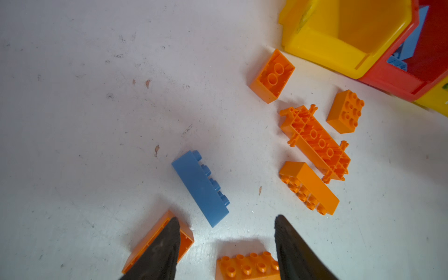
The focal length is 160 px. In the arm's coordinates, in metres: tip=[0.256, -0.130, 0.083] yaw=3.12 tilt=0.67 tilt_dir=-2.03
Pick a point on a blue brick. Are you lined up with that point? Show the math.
Blue brick: at (212, 201)
Spot straight below the gripper: (207, 206)
Error right in the picture ≈ 0.004 m
Error up in the picture ≈ 0.004 m
Picture right, in the arm's axes = (cos(yaw), sin(yaw)) = (cos(3.12), sin(3.12)) = (-1.000, 0.022)
Picture up, in the arm's axes = (-sin(yaw), cos(yaw)) = (-0.022, -1.000)
Move = error right * picture right + error up * picture up = 0.004 * (-1.000, 0.022) + 0.004 * (-0.022, -1.000) = (-0.004, -0.004) m
New position = tip + move = (0.256, -0.130) + (-0.004, -0.004) = (0.252, -0.134) m
Length of the move = sqrt((-0.004)^2 + (-0.004)^2) = 0.006 m
Lined up (within 0.02 m)? 0.006 < 0.02, so yes
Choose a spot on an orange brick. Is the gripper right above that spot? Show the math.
Orange brick: at (268, 84)
Spot straight below the gripper: (207, 206)
Error right in the picture ≈ 0.070 m
Error up in the picture ≈ 0.119 m
Picture right, in the arm's axes = (cos(yaw), sin(yaw)) = (cos(3.12), sin(3.12)) = (-1.000, 0.022)
Picture up, in the arm's axes = (-sin(yaw), cos(yaw)) = (-0.022, -1.000)
Move = error right * picture right + error up * picture up = 0.070 * (-1.000, 0.022) + 0.119 * (-0.022, -1.000) = (-0.073, -0.117) m
New position = tip + move = (0.256, -0.130) + (-0.073, -0.117) = (0.183, -0.247) m
Length of the move = sqrt((-0.073)^2 + (-0.117)^2) = 0.138 m
Lined up (within 0.02 m)? 0.138 >= 0.02, so no
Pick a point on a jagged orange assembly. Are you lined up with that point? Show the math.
Jagged orange assembly: at (307, 134)
Spot straight below the gripper: (207, 206)
Error right in the picture ≈ 0.123 m
Error up in the picture ≈ 0.066 m
Picture right, in the arm's axes = (cos(yaw), sin(yaw)) = (cos(3.12), sin(3.12)) = (-1.000, 0.022)
Picture up, in the arm's axes = (-sin(yaw), cos(yaw)) = (-0.022, -1.000)
Move = error right * picture right + error up * picture up = 0.123 * (-1.000, 0.022) + 0.066 * (-0.022, -1.000) = (-0.124, -0.063) m
New position = tip + move = (0.256, -0.130) + (-0.124, -0.063) = (0.132, -0.193) m
Length of the move = sqrt((-0.124)^2 + (-0.063)^2) = 0.139 m
Lined up (within 0.02 m)? 0.139 >= 0.02, so no
